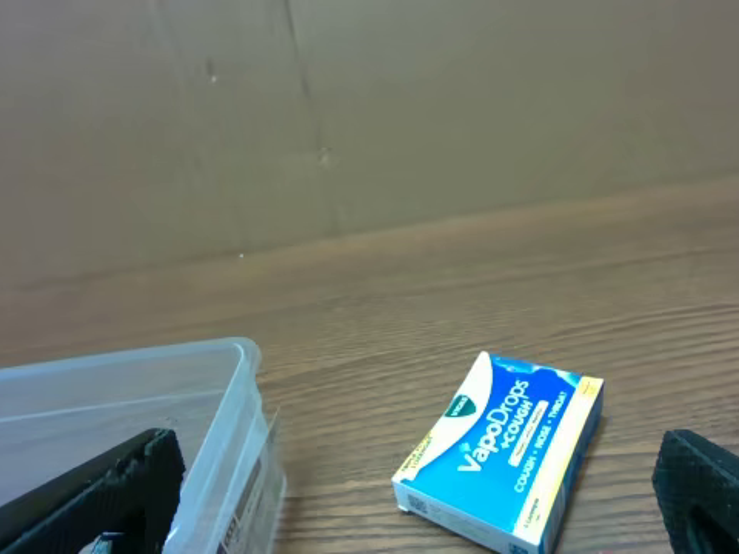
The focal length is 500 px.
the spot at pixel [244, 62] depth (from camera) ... 56.5 cm.
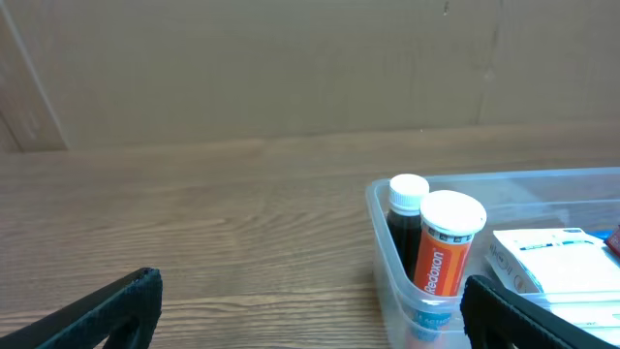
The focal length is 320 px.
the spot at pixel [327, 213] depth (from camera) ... 40.1 cm.
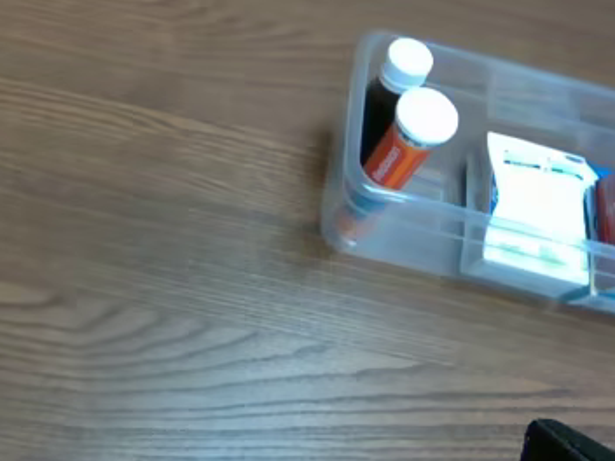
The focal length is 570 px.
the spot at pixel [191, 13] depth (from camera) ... 48.9 cm.
